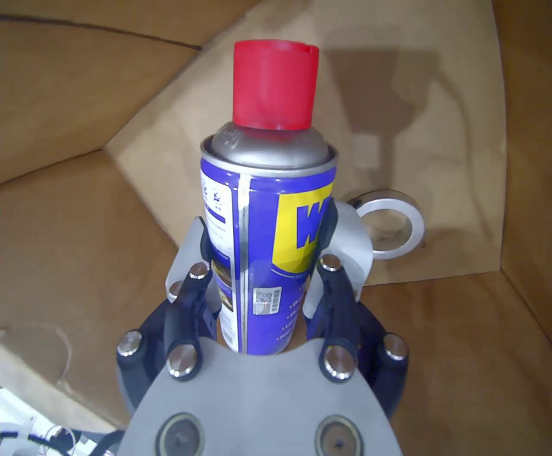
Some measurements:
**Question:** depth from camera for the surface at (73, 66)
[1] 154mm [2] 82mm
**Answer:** 2

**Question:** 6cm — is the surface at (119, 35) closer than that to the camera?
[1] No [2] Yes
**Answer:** 1

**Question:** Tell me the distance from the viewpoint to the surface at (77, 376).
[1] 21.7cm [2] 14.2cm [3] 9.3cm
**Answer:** 2

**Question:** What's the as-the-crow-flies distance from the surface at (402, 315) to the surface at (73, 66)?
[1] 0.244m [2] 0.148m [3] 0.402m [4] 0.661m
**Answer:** 1

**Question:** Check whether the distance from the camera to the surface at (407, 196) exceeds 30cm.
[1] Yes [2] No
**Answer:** 2

